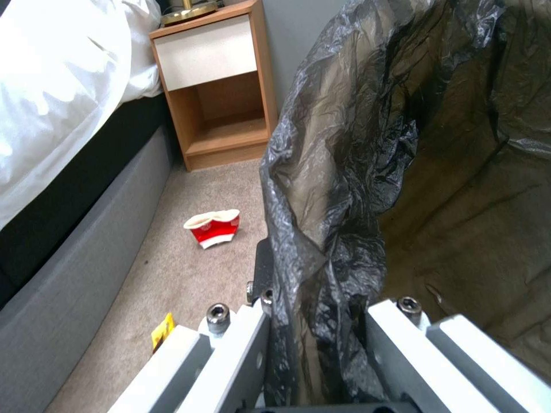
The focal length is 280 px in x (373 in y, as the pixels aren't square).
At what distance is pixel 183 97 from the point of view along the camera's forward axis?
3.678 feet

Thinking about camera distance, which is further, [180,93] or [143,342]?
[180,93]

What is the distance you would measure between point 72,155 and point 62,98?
0.096 meters

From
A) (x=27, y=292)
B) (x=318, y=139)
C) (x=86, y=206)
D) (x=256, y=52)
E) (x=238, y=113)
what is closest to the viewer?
(x=318, y=139)

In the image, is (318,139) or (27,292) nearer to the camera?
(318,139)

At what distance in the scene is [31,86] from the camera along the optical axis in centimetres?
55.9

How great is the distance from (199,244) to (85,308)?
0.952ft

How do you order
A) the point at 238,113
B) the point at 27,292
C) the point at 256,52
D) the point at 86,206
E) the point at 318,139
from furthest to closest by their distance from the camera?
1. the point at 238,113
2. the point at 256,52
3. the point at 86,206
4. the point at 27,292
5. the point at 318,139

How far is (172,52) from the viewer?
0.949 m

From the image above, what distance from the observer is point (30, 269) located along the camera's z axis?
1.904ft

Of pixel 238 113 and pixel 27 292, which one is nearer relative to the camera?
pixel 27 292

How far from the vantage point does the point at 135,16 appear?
90.9cm

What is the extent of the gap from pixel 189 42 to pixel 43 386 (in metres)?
0.798

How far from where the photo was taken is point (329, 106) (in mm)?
119

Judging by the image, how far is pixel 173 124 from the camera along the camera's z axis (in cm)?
116.4

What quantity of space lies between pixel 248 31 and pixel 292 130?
0.890 m

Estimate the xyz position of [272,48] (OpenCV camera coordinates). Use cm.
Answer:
(-0.9, -51.7, 119.5)

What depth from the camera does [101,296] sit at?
691mm

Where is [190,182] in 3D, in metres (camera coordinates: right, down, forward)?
(-0.322, -0.077, 1.069)

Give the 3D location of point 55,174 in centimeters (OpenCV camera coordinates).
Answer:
(-48.0, -5.8, 60.9)

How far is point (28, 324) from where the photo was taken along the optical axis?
20.94 inches

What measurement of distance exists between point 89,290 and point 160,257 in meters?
0.185

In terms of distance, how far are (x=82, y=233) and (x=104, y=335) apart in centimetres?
19.3
